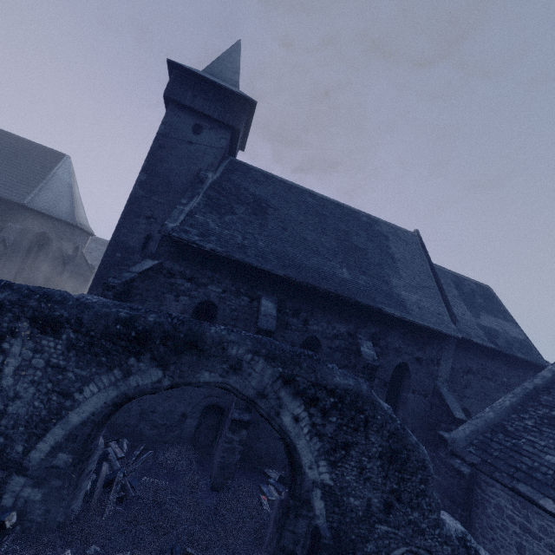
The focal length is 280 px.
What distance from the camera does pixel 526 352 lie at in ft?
46.6

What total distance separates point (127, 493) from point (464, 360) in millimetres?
14169

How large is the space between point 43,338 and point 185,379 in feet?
9.60

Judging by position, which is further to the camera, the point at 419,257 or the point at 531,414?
the point at 419,257

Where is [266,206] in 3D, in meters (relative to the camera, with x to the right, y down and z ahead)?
(-0.53, -3.44, 13.52)

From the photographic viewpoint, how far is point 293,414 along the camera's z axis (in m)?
6.21

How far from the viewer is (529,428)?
9.62 metres

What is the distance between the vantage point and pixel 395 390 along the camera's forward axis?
39.9ft

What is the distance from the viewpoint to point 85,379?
18.6 ft

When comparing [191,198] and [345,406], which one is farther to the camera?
[191,198]

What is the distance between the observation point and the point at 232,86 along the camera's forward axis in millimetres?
14859

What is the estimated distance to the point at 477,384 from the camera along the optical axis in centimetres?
1323

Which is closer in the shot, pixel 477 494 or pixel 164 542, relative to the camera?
pixel 164 542

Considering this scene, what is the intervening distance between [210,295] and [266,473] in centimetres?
678

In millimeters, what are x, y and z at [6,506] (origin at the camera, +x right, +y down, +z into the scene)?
(-5112, 4310, 5234)

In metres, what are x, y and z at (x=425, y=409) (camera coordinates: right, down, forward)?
(6.41, 5.73, 12.03)

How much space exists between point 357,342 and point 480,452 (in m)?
5.35

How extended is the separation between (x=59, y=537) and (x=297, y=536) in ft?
15.1

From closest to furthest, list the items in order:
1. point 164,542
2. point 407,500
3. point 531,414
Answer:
point 164,542
point 407,500
point 531,414

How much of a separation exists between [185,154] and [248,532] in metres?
14.0

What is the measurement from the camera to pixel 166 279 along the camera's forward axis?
1002cm

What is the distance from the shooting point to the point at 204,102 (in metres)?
13.4

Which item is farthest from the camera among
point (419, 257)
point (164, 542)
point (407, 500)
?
point (419, 257)
